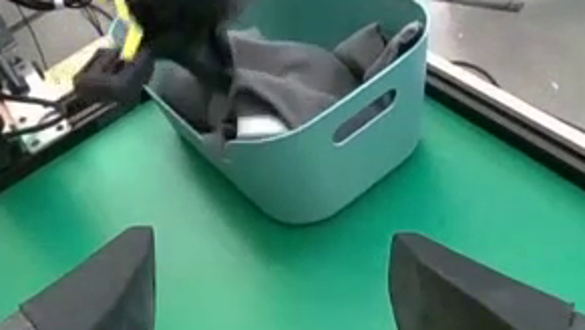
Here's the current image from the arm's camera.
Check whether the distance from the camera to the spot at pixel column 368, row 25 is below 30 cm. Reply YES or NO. NO
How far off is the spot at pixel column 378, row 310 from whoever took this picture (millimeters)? 470 mm
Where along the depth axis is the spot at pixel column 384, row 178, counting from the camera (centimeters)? 55.6 cm
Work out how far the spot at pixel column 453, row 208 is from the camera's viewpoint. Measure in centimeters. 51.9 cm
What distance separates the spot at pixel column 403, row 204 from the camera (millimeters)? 533 mm
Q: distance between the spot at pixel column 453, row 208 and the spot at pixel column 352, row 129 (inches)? 4.0 in
